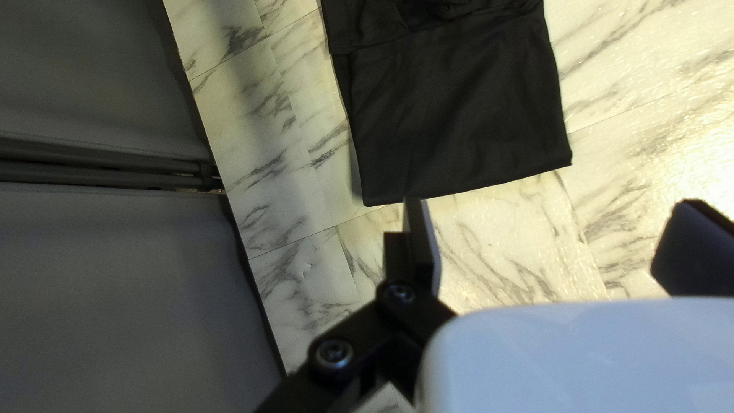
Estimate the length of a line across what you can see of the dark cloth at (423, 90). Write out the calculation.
Real size ≈ 27.7 cm
Edge pixels: (344, 104), (556, 68)
Size in pixels = sqrt((556 - 344)^2 + (104 - 68)^2) = 215 px
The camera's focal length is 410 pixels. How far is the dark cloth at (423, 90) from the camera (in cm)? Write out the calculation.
Distance from the camera = focal length * real size / size in pixels = 410 * 27.7 / 215 = 52.8 cm
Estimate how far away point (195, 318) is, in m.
0.537
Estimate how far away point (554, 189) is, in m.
0.518
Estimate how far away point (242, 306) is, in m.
0.629
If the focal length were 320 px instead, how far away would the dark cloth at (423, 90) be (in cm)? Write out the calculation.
Distance from the camera = focal length * real size / size in pixels = 320 * 27.7 / 215 = 41.2 cm
